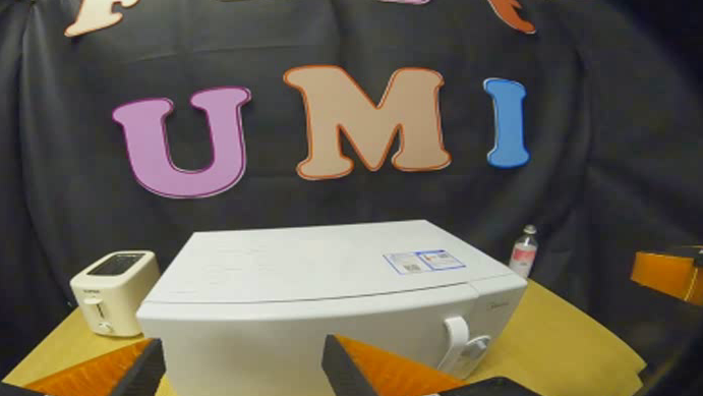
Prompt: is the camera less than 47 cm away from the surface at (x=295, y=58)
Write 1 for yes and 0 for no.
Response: 0

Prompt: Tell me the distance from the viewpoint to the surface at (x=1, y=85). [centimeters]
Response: Somewhere near 40.1 cm.

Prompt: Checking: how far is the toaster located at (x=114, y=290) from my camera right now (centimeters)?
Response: Estimated at 42.0 cm.

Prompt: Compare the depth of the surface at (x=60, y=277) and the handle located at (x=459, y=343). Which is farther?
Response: The surface at (x=60, y=277) is more distant.

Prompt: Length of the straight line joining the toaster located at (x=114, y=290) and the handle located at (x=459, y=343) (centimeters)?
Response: The distance is about 53.2 cm.

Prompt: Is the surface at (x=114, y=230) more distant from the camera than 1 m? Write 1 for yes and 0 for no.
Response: 0

